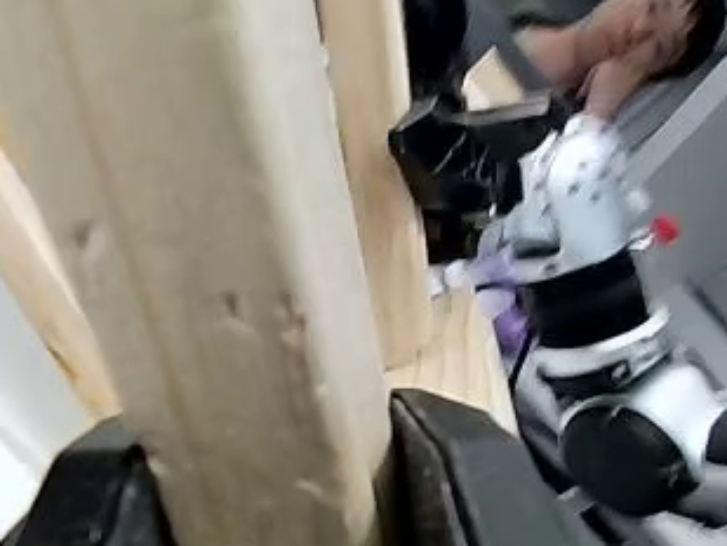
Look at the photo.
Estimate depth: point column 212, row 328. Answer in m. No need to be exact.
Somewhere near 0.06 m.

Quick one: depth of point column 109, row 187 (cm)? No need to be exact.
Maybe 6 cm.

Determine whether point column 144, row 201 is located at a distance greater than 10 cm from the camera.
No.

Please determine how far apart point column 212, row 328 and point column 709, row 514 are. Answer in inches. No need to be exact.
Just about 16 in.

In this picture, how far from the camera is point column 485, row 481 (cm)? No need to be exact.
About 6 cm.

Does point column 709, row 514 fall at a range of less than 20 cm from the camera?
No.

